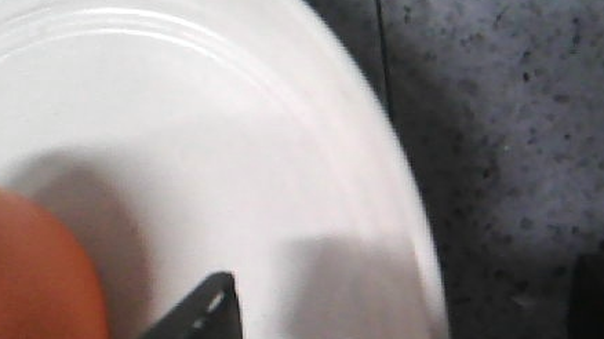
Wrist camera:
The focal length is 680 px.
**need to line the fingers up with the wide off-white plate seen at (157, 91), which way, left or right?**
Left

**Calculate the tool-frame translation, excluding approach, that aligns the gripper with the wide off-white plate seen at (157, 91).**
0.060 m to the left / 0.023 m up

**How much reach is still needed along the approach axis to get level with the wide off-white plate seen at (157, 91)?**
~0.055 m

